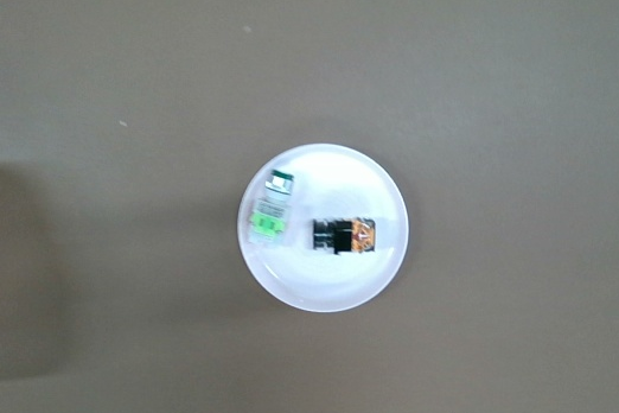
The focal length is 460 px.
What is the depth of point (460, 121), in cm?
49.1
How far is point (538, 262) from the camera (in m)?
0.523
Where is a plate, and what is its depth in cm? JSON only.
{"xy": [330, 284], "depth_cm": 53.0}
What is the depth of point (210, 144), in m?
0.499
